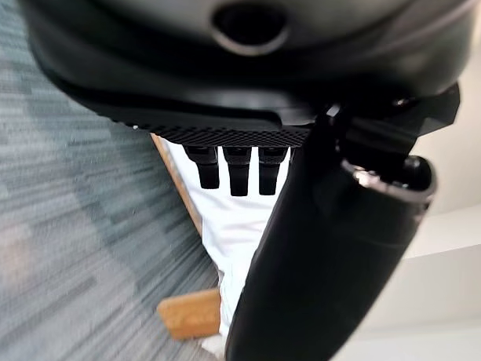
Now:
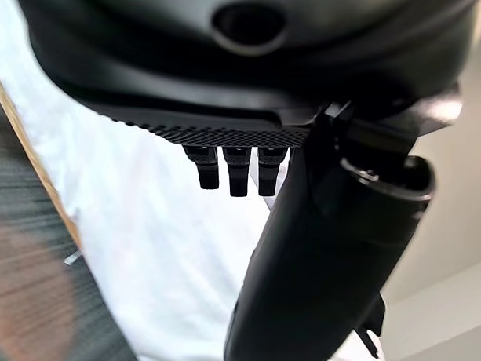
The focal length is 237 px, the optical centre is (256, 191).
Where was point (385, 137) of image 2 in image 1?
on the gripper
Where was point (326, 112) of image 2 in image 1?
on the gripper
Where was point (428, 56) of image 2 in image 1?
on the gripper
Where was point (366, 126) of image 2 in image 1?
on the gripper
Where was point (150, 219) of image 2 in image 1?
hidden
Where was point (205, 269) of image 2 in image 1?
hidden
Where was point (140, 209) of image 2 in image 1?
hidden
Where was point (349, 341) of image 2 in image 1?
hidden
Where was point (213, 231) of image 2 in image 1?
hidden
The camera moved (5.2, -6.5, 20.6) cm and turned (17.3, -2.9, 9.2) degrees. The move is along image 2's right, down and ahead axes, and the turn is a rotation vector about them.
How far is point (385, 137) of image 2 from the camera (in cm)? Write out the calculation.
Same point in image 1: it moves with the camera, so can't triangulate
Depth ≈ 5.7 cm
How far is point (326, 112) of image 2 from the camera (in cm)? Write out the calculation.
Same point in image 1: it moves with the camera, so can't triangulate
Depth ≈ 6.0 cm
